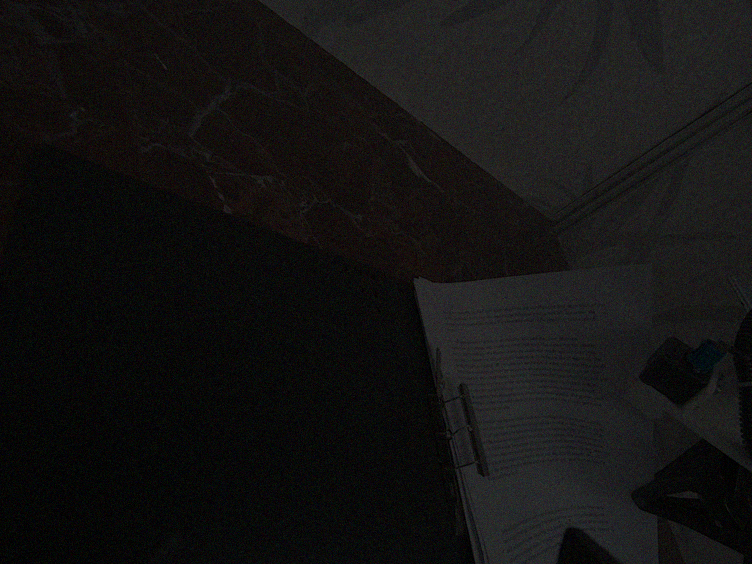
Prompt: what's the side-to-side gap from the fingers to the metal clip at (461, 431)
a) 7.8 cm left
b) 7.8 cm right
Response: b

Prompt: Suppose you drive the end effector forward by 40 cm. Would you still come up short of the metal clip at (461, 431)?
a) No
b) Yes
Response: a

